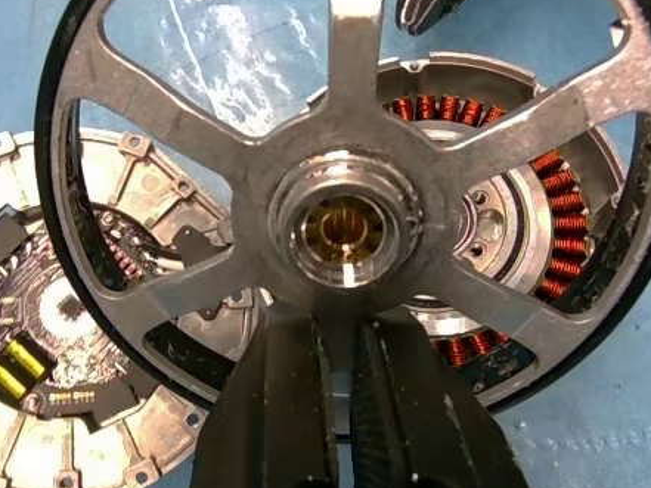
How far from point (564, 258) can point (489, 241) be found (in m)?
0.019

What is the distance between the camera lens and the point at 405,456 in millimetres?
61

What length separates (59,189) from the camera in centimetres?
8.6

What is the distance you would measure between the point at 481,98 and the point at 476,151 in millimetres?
90

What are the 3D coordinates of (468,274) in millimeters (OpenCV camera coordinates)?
(21, 5, 85)

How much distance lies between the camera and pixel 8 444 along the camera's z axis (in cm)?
12.6

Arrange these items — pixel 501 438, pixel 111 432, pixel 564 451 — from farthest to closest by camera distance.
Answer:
pixel 564 451 → pixel 111 432 → pixel 501 438

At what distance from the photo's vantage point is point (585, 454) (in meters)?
0.155

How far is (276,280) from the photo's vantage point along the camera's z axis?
3.33 inches

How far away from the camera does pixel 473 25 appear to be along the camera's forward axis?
0.204 meters

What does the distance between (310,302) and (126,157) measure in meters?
0.085

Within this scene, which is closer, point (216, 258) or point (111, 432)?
point (216, 258)

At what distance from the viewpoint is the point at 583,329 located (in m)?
0.088

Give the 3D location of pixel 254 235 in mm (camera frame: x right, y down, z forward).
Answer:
(-10, -1, 81)

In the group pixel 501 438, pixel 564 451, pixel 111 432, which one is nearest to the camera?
pixel 501 438

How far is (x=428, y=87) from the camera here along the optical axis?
0.164m

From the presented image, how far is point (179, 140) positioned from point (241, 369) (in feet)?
0.106

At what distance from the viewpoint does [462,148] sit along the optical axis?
7.9 centimetres

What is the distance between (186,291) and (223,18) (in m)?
0.162

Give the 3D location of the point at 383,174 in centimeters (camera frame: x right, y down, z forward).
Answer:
(0.7, -0.9, 7.7)

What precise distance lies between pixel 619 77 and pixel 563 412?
109 mm

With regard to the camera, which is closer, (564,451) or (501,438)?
(501,438)

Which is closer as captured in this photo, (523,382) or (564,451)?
(523,382)
